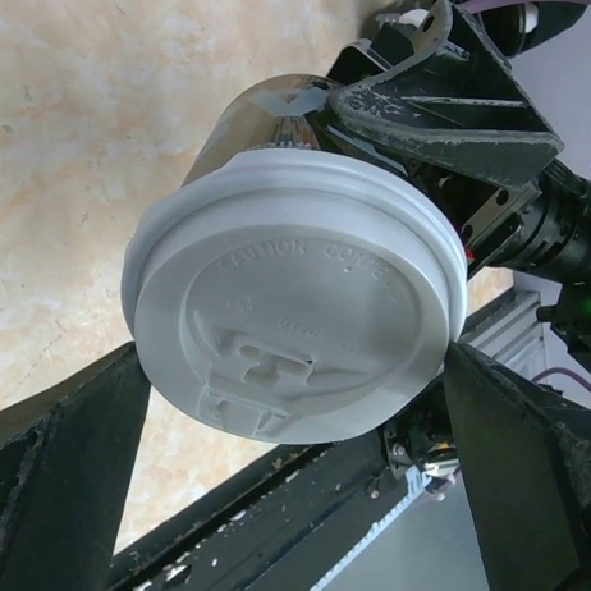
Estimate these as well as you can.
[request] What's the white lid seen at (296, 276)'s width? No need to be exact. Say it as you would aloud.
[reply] Eighty-one millimetres.
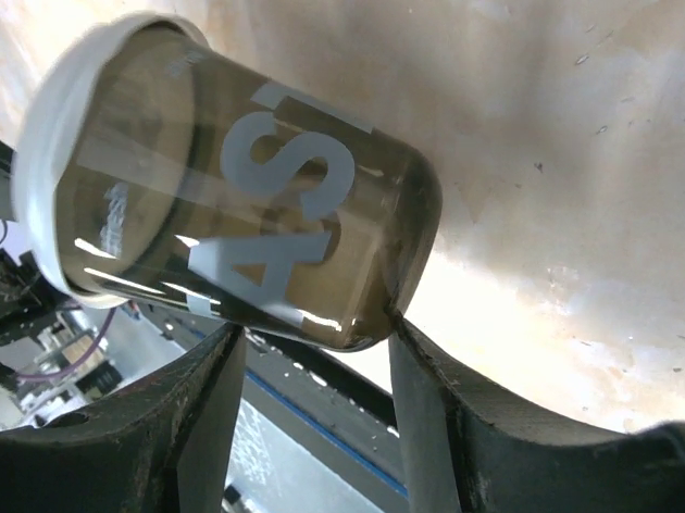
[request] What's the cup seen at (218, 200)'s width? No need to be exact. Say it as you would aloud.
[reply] Sixty-six millimetres.
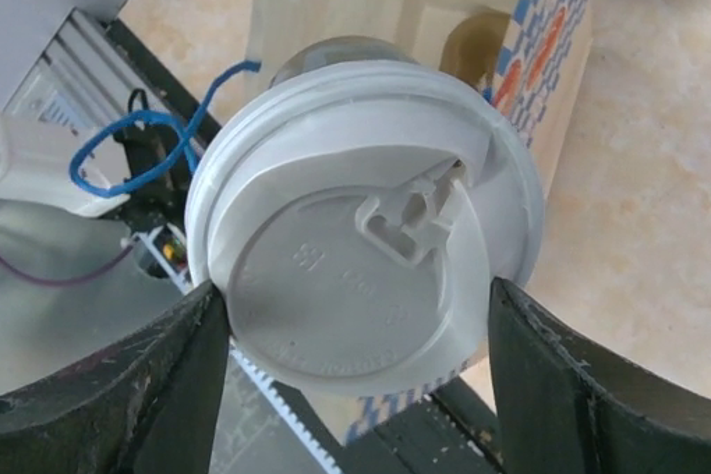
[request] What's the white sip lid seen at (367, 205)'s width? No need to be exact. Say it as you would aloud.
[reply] Eighty-one millimetres.
